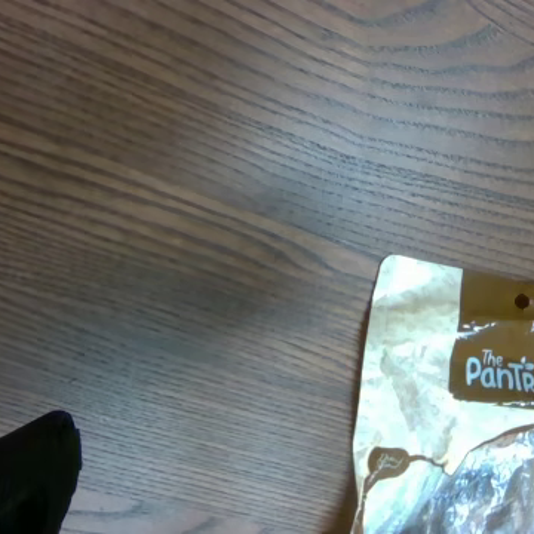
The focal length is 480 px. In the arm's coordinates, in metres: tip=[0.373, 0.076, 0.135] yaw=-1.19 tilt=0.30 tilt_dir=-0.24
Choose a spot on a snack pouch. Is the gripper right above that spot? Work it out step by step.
Snack pouch: at (497, 353)
Where the gripper would land: (267, 276)
Error right in the picture ~ 0.121 m
Error up in the picture ~ -0.044 m
Picture right, in the arm's axes = (cos(yaw), sin(yaw)) = (cos(-1.19), sin(-1.19)) = (0.372, -0.928)
Picture up, in the arm's axes = (-sin(yaw), cos(yaw)) = (0.928, 0.372)
Move = error right * picture right + error up * picture up = 0.121 * (0.372, -0.928) + (-0.044) * (0.928, 0.372) = (0.004, -0.129) m
Target = tip + move = (0.373, 0.076) + (0.004, -0.129) = (0.377, -0.053) m
Length of the move = sqrt(0.004**2 + (-0.129)**2) = 0.129 m
Lined up (within 0.02 m)? 0.129 >= 0.02, so no
